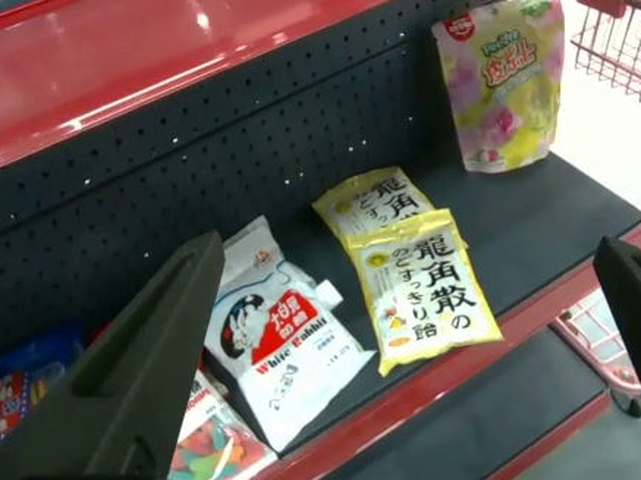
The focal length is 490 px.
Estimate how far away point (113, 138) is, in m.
0.488
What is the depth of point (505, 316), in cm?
54.3
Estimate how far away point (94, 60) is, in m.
0.166
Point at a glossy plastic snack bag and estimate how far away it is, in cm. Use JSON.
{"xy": [502, 43], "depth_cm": 58.6}
